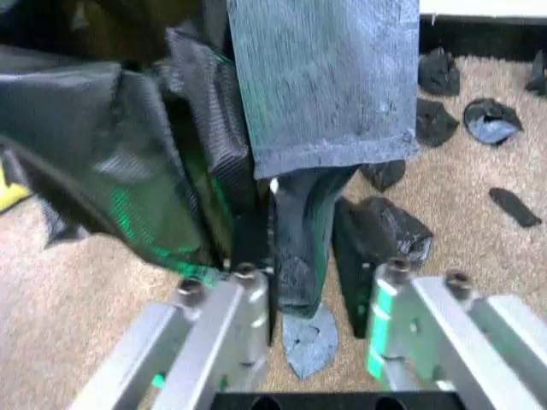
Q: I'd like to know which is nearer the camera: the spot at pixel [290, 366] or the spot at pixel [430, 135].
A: The spot at pixel [290, 366]
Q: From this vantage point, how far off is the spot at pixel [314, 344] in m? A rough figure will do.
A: Approximately 0.31 m
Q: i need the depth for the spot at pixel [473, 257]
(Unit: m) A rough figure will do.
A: Approximately 0.32 m
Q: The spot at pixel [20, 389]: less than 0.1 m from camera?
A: No
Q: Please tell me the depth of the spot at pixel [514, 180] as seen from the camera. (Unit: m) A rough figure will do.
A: Approximately 0.35 m
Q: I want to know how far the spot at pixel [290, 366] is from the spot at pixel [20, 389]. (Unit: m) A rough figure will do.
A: Approximately 0.33 m
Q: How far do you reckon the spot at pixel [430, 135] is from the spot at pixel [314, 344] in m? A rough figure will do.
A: Approximately 0.28 m
